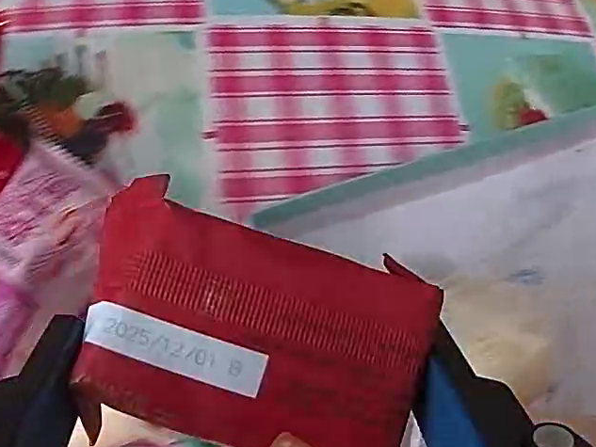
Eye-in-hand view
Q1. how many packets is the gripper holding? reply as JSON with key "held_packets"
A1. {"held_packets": 1}

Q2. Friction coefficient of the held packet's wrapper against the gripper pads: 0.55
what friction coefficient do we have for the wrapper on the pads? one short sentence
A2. The wrapper's friction coefficient against the gripper pads is 0.55.

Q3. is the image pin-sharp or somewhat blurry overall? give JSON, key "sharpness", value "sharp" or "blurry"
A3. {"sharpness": "blurry"}

Q4. What's the grasp width for the item at <257, 341>? In meters, please. No need to be exact. Just the number.
A4. 0.04

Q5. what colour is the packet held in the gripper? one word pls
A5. Red

Q6. Not the pixel distance, the real one: how far is the tablecloth at <328, 94> from the item at <257, 341>? In meters, please. No need to be exact. Just the number.
A6. 0.20

Q7. What is the depth value of the item at <257, 341>? In meters, please. No need to be exact. Just the number.
A7. 0.10

